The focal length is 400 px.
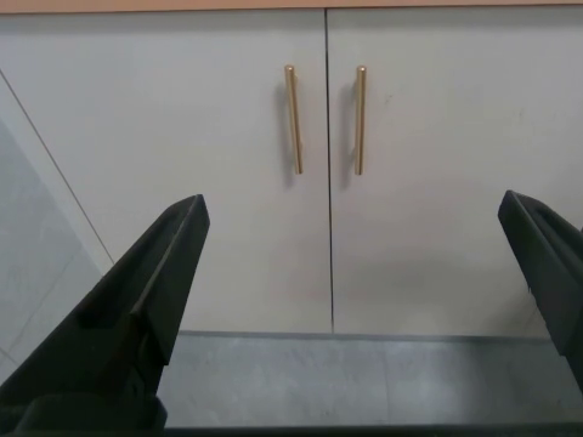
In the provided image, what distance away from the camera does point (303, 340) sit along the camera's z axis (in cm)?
92.9

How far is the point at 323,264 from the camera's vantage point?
67.9 cm

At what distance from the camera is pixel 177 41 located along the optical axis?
446 mm

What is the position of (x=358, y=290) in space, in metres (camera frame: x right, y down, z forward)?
(0.124, 0.133, 0.725)

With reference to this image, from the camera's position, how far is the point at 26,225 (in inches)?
23.14

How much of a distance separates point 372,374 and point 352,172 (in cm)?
52.3

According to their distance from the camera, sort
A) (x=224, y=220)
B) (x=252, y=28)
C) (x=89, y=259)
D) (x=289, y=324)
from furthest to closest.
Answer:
(x=289, y=324), (x=89, y=259), (x=224, y=220), (x=252, y=28)

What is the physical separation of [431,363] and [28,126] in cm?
85.4

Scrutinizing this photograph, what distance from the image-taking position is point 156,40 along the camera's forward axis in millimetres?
448

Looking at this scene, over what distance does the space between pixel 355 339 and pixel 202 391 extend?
0.36 meters

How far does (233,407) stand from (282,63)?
70.1 centimetres

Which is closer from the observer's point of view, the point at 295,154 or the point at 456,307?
the point at 295,154

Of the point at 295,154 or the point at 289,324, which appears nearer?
the point at 295,154

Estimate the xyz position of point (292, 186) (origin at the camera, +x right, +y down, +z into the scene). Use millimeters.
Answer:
(1, -46, 569)

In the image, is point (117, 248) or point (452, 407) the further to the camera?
point (452, 407)

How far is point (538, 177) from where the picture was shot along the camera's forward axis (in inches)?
20.37

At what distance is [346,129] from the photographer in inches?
19.62

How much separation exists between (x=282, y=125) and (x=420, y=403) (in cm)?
65.4

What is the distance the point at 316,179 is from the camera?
1.825 ft

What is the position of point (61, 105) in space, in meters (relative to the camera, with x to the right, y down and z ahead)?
(-0.285, -0.141, 0.519)

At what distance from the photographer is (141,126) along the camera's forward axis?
0.53m

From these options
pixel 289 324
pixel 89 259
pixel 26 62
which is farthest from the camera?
pixel 289 324

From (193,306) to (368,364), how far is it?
40.3 centimetres
